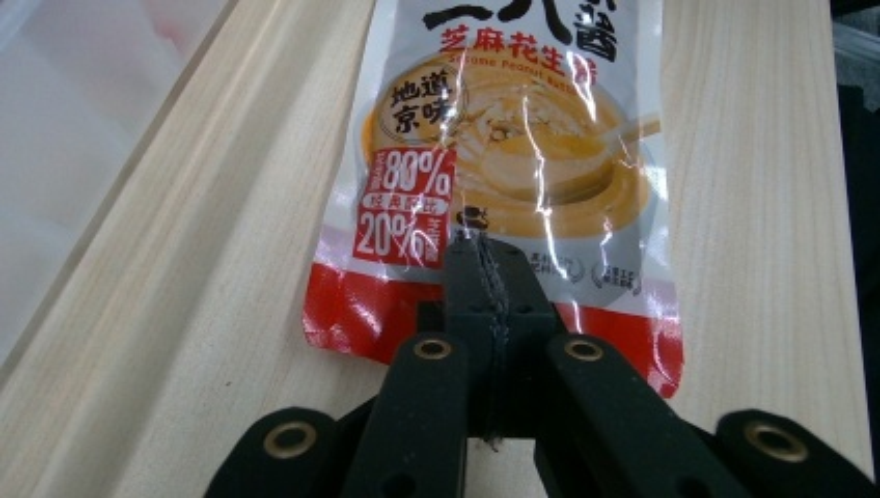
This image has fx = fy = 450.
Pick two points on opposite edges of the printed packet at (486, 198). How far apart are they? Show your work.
Actual size ≈ 9.4 cm
Edge pixels: (331, 198), (667, 198)
Apparent size = 667 − 331 = 336 px
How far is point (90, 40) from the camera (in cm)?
8.6
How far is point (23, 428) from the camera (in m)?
0.095
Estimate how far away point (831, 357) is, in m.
0.124
